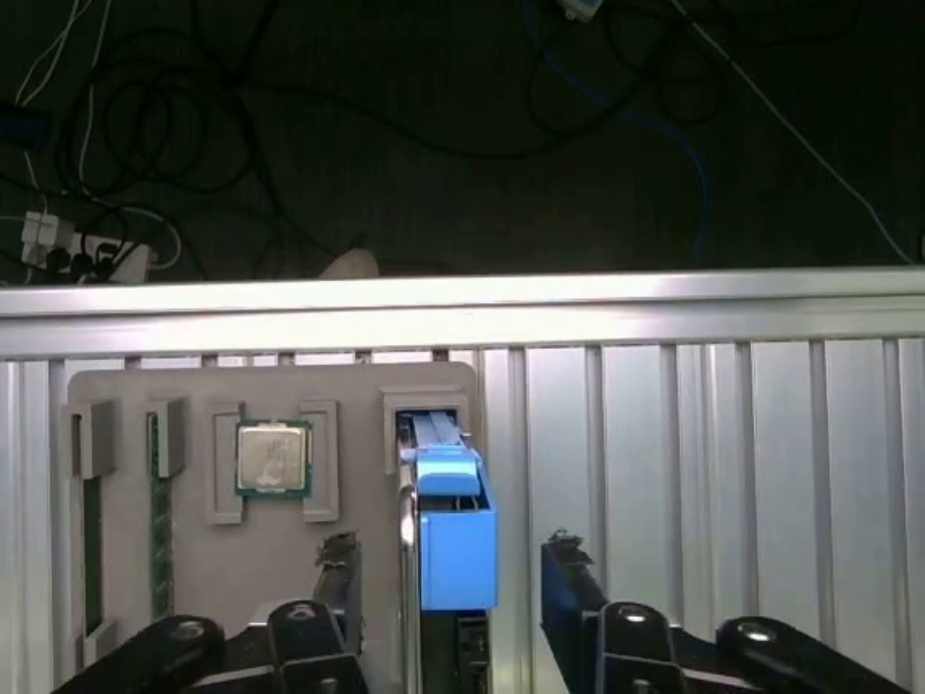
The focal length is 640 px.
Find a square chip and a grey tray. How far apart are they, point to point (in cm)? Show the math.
Square chip: pixel (273, 457), depth ≈ 30.7 cm
Grey tray: pixel (352, 420), depth ≈ 31.9 cm
Offset across the image ≈ 4.0 cm
Depth offset = 31.9 - 30.7 = 1.2 cm
Total distance = √(offset across the image² + depth offset²) = √(4.0² + 1.2²) = 4.2 cm
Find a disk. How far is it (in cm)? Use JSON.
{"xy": [449, 484], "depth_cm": 17.2}
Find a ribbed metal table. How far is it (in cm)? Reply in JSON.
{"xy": [732, 452], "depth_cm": 33.0}
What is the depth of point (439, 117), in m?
1.150
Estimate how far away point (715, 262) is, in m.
1.168
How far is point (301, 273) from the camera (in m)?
1.145
